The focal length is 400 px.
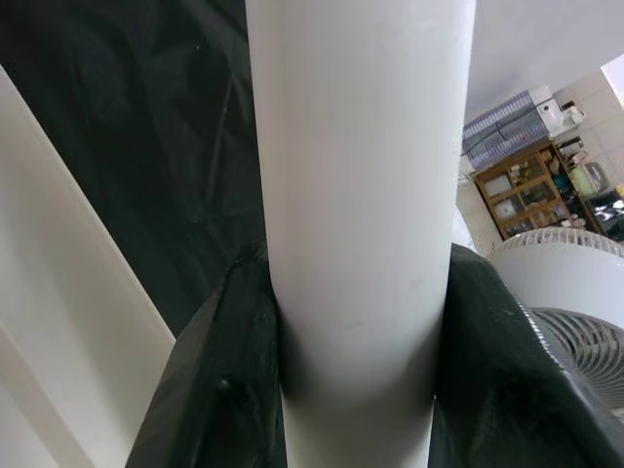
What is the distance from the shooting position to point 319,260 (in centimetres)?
6.0

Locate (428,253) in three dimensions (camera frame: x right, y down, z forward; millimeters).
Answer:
(18, 3, 61)

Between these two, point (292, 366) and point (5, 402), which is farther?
point (5, 402)

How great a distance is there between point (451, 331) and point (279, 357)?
31 millimetres

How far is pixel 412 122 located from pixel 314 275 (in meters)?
0.027

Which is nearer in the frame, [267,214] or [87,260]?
[267,214]

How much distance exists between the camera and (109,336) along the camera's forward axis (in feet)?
0.555

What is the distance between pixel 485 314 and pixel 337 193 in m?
0.030

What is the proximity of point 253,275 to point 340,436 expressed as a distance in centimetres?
3.4

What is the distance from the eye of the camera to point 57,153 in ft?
0.617

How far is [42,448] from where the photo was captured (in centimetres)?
13.8

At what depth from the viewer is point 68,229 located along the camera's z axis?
177 millimetres

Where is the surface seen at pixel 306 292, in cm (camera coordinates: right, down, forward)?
(-0.1, 0.9, 6.3)

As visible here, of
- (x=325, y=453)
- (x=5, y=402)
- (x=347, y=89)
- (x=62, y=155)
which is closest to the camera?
(x=347, y=89)

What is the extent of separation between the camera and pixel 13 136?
0.176m

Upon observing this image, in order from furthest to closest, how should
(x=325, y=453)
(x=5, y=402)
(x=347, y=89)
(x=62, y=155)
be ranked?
(x=62, y=155) → (x=5, y=402) → (x=325, y=453) → (x=347, y=89)

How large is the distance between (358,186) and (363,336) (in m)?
0.024

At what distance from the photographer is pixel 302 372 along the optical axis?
0.070m

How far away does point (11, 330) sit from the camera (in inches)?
5.80

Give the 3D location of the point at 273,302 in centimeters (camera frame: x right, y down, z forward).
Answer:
(-0.7, 1.2, 6.7)

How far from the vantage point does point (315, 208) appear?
0.058m

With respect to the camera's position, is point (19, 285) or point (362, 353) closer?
point (362, 353)

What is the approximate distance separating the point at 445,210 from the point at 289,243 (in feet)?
0.082
